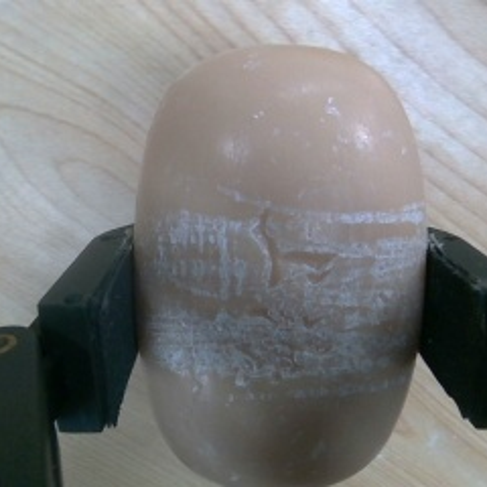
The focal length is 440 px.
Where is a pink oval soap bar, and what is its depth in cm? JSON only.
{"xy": [281, 236], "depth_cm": 6.6}
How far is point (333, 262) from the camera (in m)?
0.067
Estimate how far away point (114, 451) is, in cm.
16.1
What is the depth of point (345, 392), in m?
0.073
